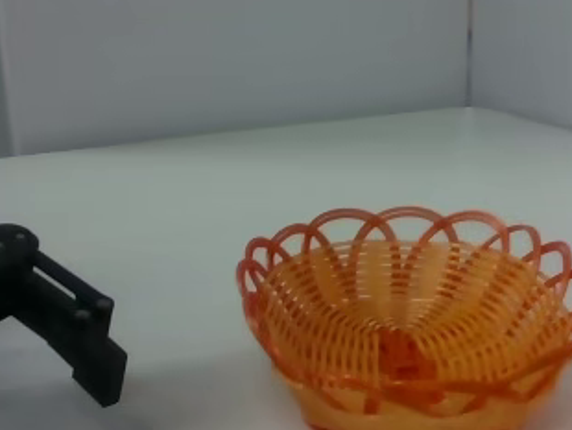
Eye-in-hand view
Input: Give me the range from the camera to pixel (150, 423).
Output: 0.417m.
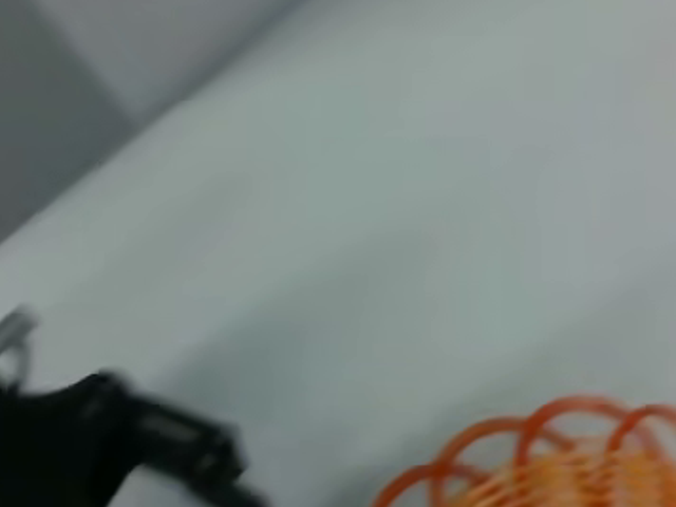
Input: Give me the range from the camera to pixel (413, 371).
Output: 0.458m.
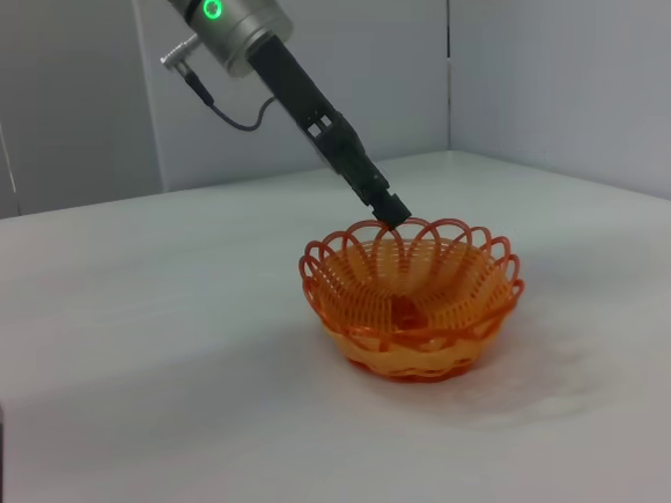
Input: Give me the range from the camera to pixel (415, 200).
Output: 0.759m.
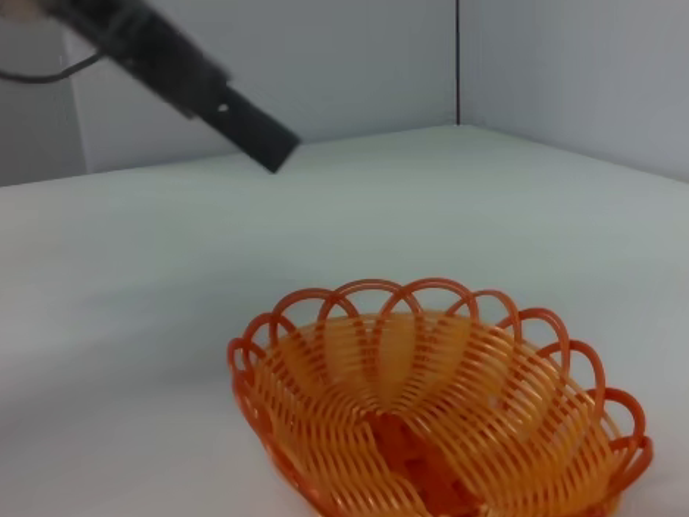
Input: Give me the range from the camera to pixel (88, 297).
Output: 0.548m.
